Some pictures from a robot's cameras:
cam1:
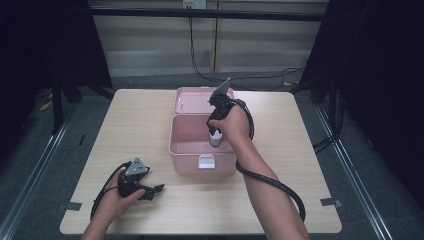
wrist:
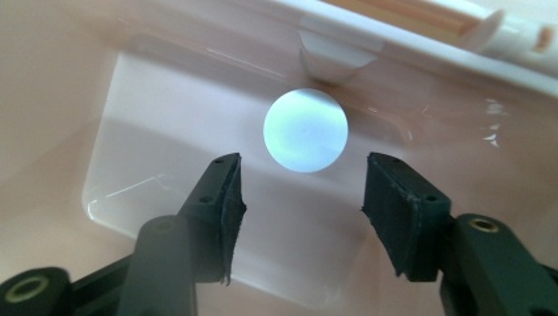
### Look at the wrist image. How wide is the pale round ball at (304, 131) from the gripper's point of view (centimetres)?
4.0 centimeters

